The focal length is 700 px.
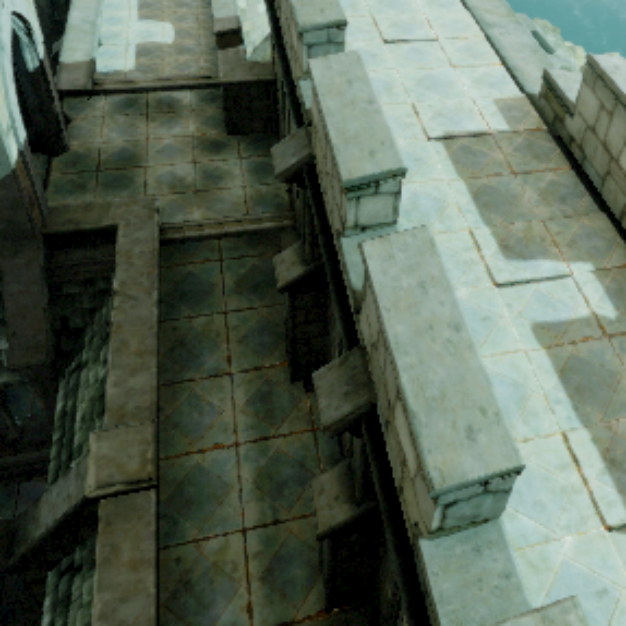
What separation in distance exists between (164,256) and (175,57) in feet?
25.1

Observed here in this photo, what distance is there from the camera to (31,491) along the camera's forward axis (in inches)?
883

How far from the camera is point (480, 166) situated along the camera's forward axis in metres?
8.64

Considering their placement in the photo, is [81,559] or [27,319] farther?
[27,319]

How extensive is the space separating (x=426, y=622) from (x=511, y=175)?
206 inches

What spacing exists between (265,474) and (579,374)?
5916mm

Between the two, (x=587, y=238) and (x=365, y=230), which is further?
(x=587, y=238)

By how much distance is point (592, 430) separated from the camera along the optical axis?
630cm

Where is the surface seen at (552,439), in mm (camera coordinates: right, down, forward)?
(2147, 1088, 6285)

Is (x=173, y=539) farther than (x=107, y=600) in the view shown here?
Yes

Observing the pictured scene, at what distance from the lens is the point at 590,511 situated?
5.89 meters

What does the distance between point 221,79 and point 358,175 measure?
9827 millimetres

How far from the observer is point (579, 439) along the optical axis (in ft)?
20.5

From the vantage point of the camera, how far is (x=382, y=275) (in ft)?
18.9

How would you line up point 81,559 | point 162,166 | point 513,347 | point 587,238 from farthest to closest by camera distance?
point 162,166 > point 81,559 > point 587,238 > point 513,347

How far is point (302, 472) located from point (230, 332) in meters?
2.91

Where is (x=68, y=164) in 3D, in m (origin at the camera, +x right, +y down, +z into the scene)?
(-5.21, -3.33, 15.71)

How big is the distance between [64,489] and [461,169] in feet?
23.6

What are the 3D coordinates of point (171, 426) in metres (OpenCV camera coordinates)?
(-2.11, 1.63, 11.88)

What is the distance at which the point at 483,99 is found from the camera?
9.54m

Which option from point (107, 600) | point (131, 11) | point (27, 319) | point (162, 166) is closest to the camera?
point (107, 600)

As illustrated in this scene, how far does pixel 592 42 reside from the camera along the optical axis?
61016 millimetres

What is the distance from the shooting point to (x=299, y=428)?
11.8 m
